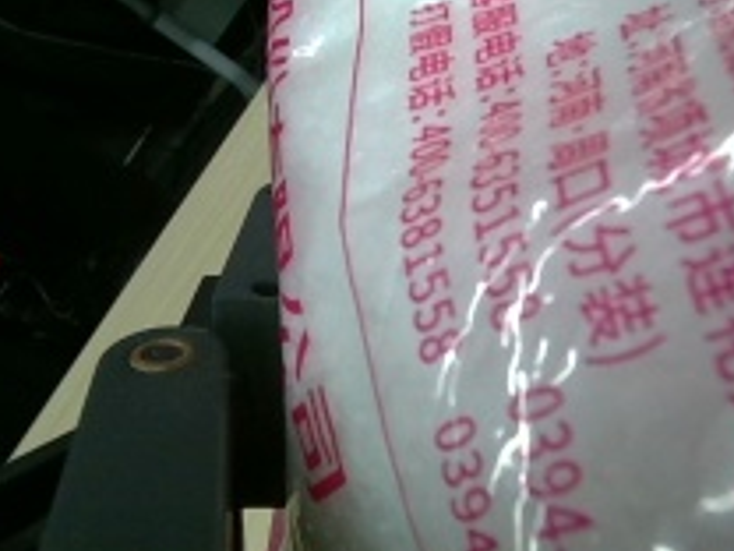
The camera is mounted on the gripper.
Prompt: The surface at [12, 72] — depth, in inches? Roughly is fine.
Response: Approx. 64 inches

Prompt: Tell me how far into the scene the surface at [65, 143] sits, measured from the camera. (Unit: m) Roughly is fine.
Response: Approx. 1.47 metres

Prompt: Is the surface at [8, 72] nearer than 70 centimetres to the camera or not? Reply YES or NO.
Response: NO

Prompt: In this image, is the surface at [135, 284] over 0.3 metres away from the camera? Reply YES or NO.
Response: YES

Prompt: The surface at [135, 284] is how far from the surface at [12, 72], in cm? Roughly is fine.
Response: Approx. 137 centimetres

